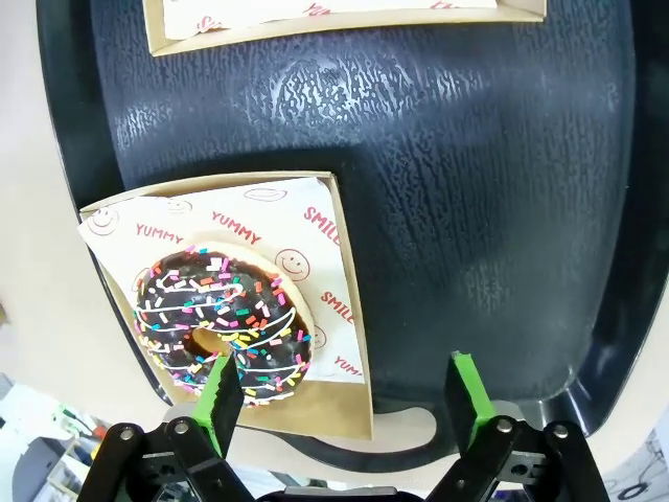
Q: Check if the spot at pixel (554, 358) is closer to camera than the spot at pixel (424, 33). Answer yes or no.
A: No
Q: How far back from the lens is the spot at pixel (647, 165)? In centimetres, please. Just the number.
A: 11.6
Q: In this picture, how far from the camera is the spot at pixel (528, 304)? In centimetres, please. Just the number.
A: 16.5
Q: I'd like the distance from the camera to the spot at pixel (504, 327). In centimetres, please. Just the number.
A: 17.5
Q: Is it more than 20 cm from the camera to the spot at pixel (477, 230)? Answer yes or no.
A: No
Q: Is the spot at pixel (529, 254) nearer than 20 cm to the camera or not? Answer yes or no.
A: Yes
